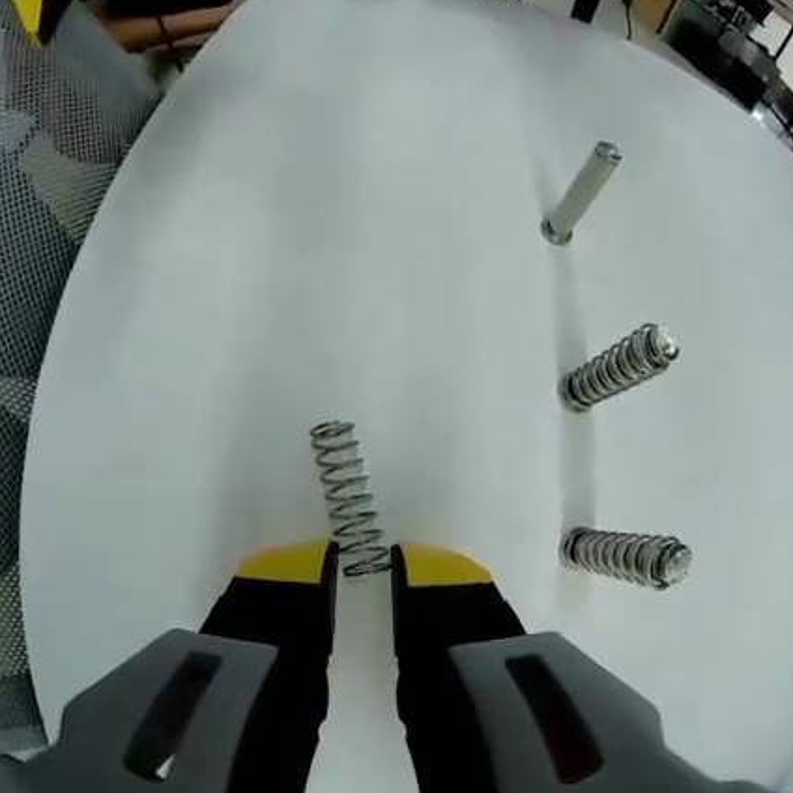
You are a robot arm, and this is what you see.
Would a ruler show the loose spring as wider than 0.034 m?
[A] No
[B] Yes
[A] No
